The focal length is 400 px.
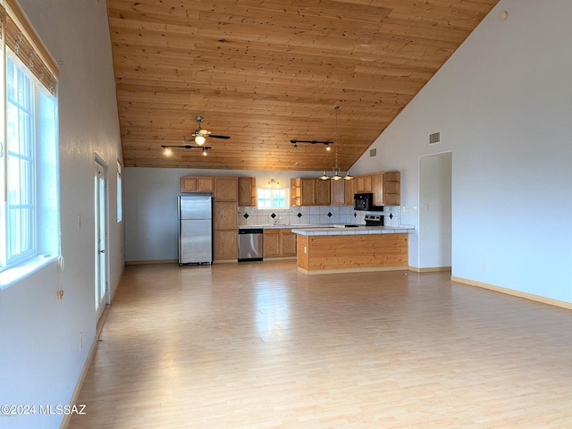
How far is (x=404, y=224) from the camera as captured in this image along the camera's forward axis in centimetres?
854

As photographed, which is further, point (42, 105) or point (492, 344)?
point (492, 344)

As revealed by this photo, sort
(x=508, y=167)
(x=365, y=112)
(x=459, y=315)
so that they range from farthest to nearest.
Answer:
(x=365, y=112) → (x=508, y=167) → (x=459, y=315)

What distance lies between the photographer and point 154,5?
16.9ft

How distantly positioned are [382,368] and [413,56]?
555 centimetres

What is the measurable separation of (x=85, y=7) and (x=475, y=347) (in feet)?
15.5

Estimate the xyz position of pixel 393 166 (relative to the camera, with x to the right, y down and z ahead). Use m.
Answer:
(2.38, -1.06, 8.80)

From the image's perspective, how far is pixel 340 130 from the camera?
8.80 m

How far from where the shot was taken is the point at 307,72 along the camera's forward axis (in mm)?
6801

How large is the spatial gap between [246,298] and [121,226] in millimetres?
4024

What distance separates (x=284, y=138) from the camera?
8914mm

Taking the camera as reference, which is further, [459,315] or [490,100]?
[490,100]

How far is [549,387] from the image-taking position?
9.65 feet

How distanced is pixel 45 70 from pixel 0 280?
3.96ft

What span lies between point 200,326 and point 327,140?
19.5ft

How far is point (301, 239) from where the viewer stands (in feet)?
26.9

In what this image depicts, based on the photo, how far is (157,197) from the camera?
980cm

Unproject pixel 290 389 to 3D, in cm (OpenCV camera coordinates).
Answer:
(4, 128, 293)

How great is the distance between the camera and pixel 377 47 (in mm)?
6492

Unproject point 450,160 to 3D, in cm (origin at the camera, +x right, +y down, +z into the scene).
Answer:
(339, -111, 820)

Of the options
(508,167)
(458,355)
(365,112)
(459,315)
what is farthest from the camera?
(365,112)

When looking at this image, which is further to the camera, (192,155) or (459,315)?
(192,155)

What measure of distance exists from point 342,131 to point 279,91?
2.21 metres
